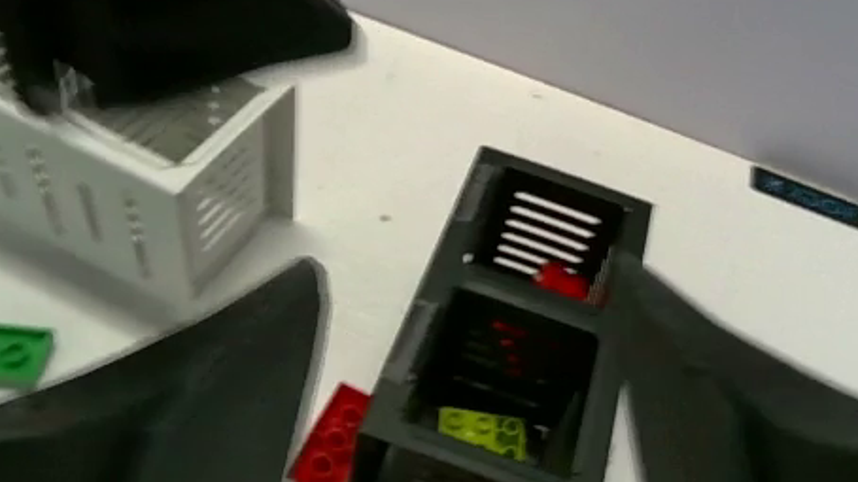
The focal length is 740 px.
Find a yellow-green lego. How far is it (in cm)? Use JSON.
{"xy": [496, 433], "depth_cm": 41.1}
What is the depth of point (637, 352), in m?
0.130
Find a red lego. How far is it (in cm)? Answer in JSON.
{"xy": [320, 471], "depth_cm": 40.0}
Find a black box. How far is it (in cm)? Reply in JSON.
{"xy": [496, 339], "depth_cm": 38.9}
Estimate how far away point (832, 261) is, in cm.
61.9
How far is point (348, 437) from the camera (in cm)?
41.4
